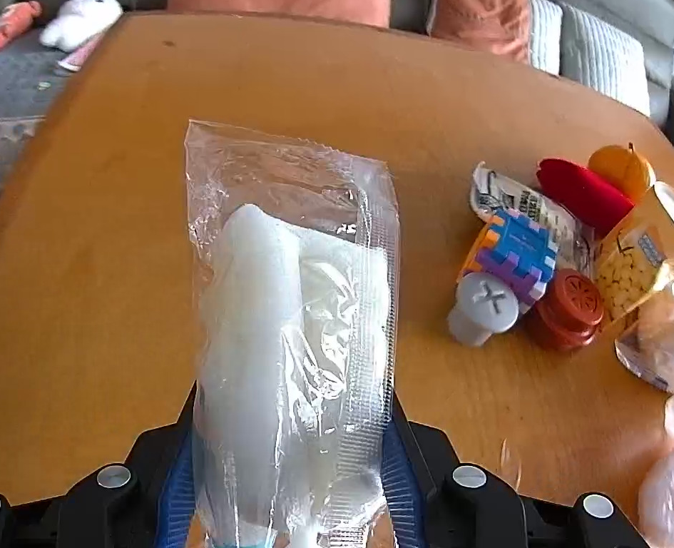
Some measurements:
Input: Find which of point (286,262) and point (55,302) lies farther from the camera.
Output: point (55,302)
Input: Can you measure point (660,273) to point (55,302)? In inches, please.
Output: 11.9
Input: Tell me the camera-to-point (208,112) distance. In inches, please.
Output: 11.2
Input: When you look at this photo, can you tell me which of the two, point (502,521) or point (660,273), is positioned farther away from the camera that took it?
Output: point (660,273)
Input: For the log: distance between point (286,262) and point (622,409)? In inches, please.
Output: 8.9
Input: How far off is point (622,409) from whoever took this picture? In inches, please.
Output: 8.3
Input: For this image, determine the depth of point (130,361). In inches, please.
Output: 6.7
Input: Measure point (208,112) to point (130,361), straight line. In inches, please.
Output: 7.5
